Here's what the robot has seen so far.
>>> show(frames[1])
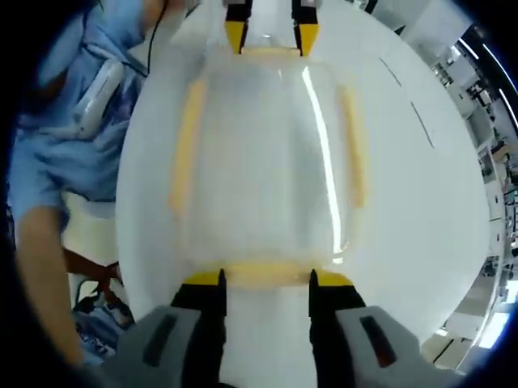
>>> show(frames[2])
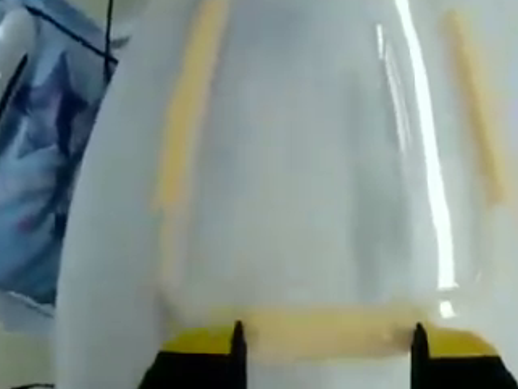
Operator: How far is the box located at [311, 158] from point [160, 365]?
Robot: Around 18.0 centimetres.
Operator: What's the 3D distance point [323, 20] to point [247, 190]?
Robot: Around 18.4 centimetres.
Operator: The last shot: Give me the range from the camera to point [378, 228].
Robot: Around 20.8 centimetres.
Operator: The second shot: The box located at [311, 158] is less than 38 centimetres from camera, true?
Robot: Yes.
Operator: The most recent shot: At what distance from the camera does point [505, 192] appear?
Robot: Around 20.2 centimetres.
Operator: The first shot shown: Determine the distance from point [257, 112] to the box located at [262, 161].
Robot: Around 6.9 centimetres.
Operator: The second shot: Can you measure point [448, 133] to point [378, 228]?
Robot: Around 9.7 centimetres.
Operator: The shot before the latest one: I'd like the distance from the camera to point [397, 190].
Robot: Around 19.6 centimetres.
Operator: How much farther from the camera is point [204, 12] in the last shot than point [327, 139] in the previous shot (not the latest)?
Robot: 11.7 centimetres.
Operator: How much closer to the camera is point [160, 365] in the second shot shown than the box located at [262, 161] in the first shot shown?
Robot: 10.4 centimetres.
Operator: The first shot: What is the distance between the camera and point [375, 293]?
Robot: Around 16.4 centimetres.
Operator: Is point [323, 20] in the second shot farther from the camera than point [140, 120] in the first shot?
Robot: Yes.
